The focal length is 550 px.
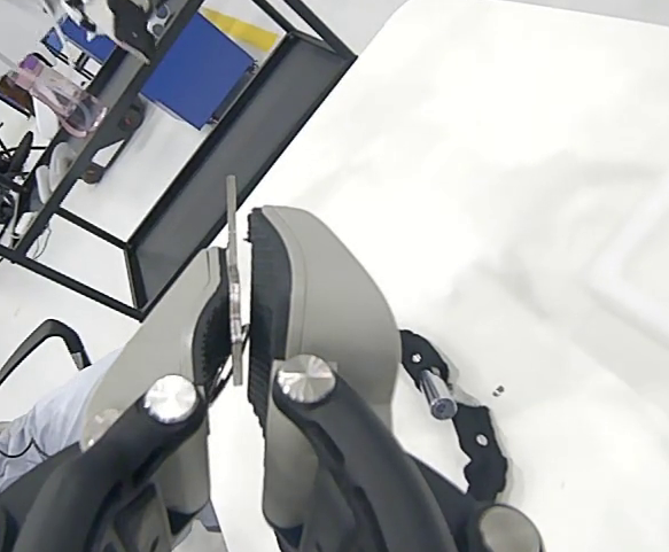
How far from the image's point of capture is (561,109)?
1.643 ft

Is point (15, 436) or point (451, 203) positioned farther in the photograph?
point (15, 436)

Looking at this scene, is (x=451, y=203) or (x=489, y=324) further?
(x=451, y=203)

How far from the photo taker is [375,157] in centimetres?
63.9

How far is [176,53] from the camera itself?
7.246 feet

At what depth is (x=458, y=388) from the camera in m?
0.450

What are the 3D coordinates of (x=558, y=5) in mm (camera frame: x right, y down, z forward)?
(568, -692, 1405)

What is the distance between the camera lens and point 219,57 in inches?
90.26

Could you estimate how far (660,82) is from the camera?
451 mm

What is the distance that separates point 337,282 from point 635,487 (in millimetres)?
332

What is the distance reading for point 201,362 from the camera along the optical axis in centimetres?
9.8

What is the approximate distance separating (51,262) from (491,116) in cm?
347.9

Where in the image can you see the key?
(228, 205)

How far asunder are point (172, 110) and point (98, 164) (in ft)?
4.604

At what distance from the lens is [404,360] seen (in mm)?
467

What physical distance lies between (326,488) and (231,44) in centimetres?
249.0

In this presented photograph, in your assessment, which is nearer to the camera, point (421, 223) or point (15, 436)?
point (421, 223)

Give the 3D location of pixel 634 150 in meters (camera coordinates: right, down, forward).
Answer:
(0.230, -0.098, 0.441)
